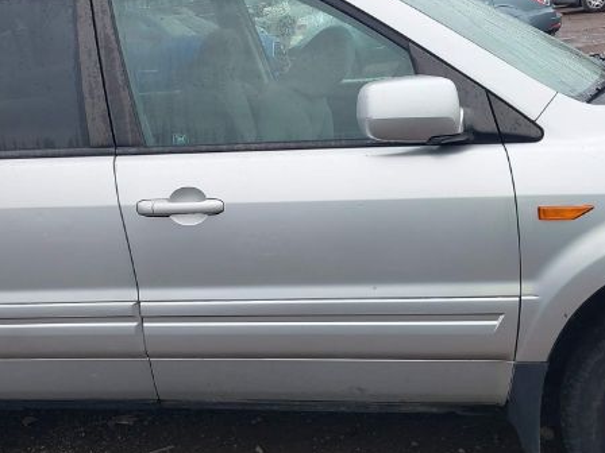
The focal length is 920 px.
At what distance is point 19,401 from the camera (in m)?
3.14

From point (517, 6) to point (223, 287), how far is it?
45.3 ft

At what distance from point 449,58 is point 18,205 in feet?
4.52

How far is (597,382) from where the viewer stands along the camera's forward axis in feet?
8.72

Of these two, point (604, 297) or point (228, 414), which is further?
point (228, 414)

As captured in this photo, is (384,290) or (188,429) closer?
(384,290)

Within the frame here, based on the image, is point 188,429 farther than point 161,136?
Yes

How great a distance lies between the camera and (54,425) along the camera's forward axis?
12.8 ft

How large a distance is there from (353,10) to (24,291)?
4.45ft

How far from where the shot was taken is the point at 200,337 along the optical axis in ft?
9.33

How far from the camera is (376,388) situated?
284cm

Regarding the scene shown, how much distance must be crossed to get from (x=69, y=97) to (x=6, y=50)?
296 millimetres

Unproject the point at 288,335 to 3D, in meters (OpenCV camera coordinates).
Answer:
(-0.04, 0.33, 2.78)

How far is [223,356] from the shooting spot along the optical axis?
2.87m

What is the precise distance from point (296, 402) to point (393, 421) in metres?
0.82

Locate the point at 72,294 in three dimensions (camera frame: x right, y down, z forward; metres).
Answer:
(-0.73, 0.22, 2.87)

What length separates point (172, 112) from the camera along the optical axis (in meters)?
2.83

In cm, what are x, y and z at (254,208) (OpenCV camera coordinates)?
(-14, -5, 267)

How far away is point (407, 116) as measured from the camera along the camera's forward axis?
2480 millimetres

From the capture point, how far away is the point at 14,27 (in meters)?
2.96

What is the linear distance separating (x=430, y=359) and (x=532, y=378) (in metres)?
0.29
